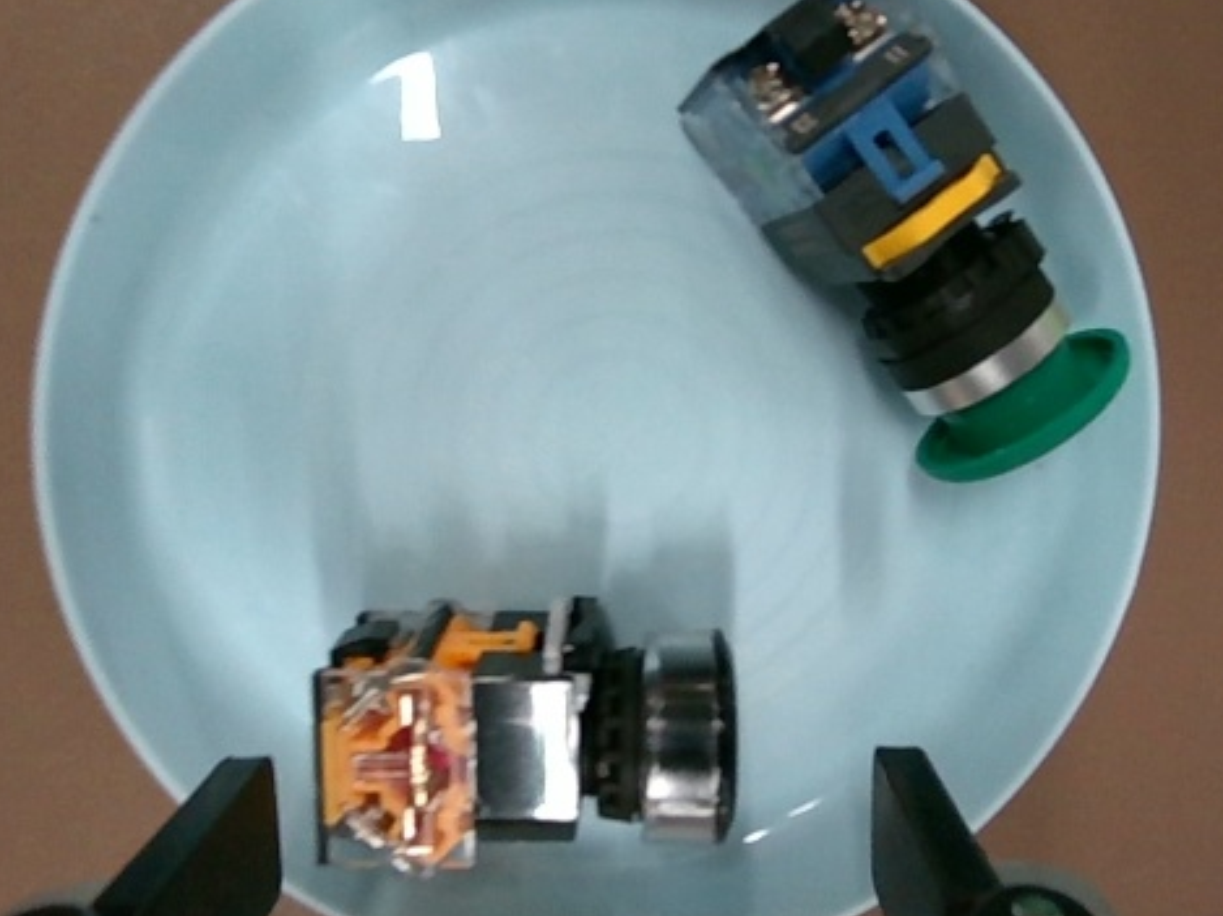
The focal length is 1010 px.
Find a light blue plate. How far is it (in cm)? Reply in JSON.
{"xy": [418, 322], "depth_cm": 17.8}
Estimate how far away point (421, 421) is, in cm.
18.0
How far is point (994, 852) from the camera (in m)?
0.200
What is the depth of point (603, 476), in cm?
18.4
